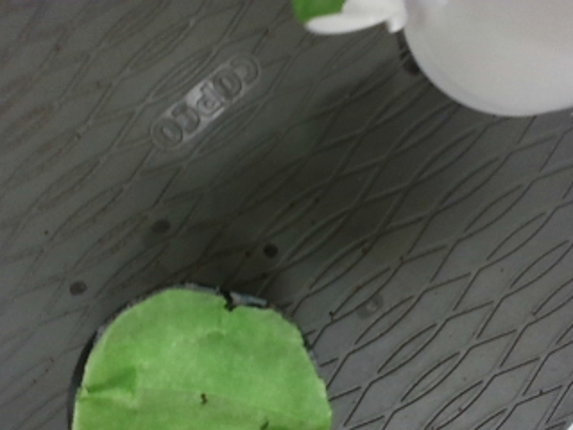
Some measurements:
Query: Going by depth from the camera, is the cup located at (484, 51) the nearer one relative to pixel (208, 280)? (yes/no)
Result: Yes.
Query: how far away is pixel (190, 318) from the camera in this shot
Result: That's 115mm.
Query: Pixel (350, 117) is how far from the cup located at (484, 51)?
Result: They're about 41mm apart.
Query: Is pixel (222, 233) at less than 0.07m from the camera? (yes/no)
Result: No.
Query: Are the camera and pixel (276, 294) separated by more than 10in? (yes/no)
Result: No.
